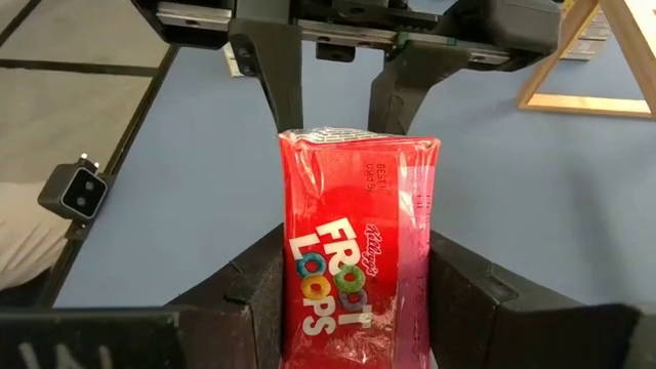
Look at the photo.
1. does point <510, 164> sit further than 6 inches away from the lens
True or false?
True.
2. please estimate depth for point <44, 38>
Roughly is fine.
1.86 metres.
